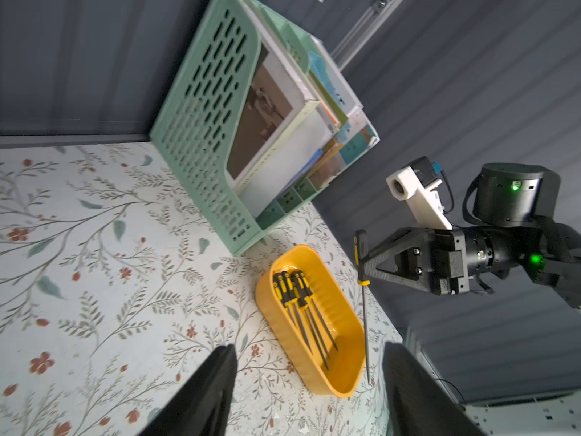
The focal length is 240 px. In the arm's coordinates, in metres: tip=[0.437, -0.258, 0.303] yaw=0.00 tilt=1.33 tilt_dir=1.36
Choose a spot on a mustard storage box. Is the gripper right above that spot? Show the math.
Mustard storage box: pixel (278, 332)
Going straight down, the gripper lands at: (125, 431)
Error right in the picture ≈ 0.165 m
Error up in the picture ≈ 0.130 m
Picture right, in the arm's axes = (cos(yaw), sin(yaw)) = (cos(0.00), sin(0.00)) = (1.000, 0.000)
Picture up, in the arm's axes = (-sin(yaw), cos(yaw)) = (0.000, 1.000)
Move = error right × picture right + error up × picture up = 0.165 × (1.000, 0.000) + 0.130 × (0.000, 1.000) = (0.165, 0.130) m
Goal = tip + move = (0.437, -0.258) + (0.165, 0.130) = (0.602, -0.128) m
Distance to move = √(0.165² + 0.130²) = 0.210 m
Lined up (within 0.02 m)? 0.210 ≥ 0.02, so no
